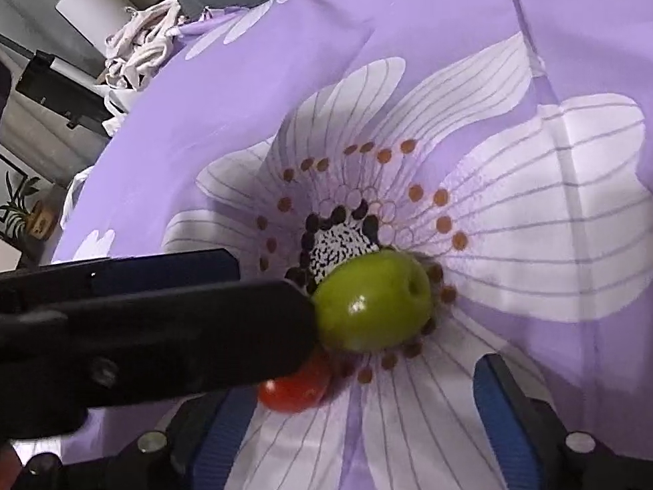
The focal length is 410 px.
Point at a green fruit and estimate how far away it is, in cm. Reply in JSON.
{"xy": [373, 303], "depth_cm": 12.9}
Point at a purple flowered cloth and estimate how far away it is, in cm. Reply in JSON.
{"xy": [629, 134], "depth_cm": 10.8}
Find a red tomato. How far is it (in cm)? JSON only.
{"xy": [299, 391], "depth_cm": 13.5}
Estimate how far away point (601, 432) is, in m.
0.093
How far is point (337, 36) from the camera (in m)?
0.266
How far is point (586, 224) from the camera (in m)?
0.114
